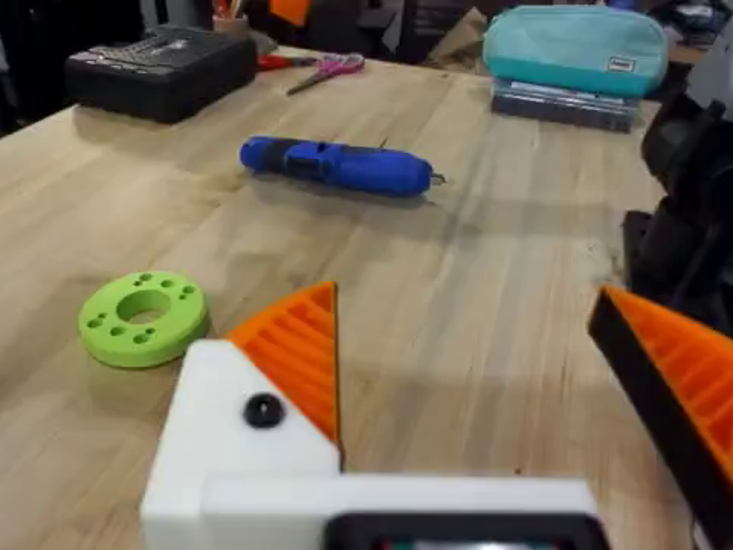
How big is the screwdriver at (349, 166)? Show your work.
True size: about 22.3 cm
Edges: (240, 151), (442, 180)
Size in pixels = sqrt((442 - 240)^2 + (180 - 151)^2) = 204 px
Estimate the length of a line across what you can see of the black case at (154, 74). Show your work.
True size: about 26.0 cm
Edges: (66, 74), (254, 74)
Size in pixels = 254 - 66 = 188 px
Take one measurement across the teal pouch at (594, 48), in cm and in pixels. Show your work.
True size: about 23.2 cm
Edges: (487, 32), (666, 60)
Size in pixels = sqrt((666 - 487)^2 + (60 - 32)^2) = 181 px
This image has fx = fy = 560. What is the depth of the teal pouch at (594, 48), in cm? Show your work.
Depth = focal length * true size / size in pixels = 560 * 23.2 / 181 = 71.8 cm
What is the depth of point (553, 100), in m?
0.740
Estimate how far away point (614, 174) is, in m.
0.636
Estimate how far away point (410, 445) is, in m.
0.337
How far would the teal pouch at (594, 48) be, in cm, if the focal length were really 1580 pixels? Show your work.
Depth = focal length * true size / size in pixels = 1580 * 23.2 / 181 = 202.5 cm
